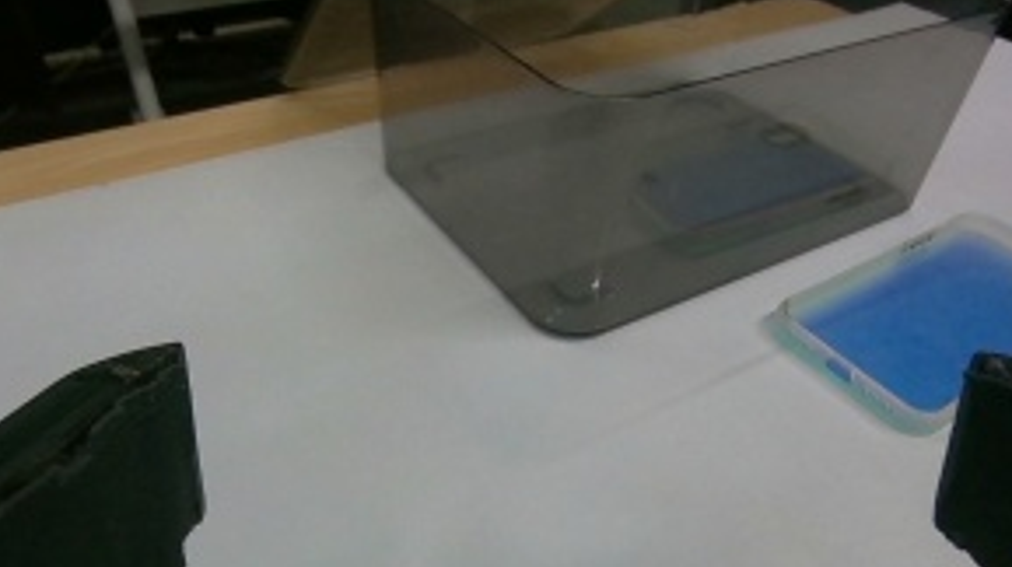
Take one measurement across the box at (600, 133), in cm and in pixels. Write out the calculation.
Real span: about 25.3 cm
Edge pixels: (383, 133), (943, 133)
Span in pixels = 943 - 383 = 560 px
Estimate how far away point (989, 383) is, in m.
0.08
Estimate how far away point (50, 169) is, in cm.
40.4
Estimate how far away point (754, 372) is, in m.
0.28
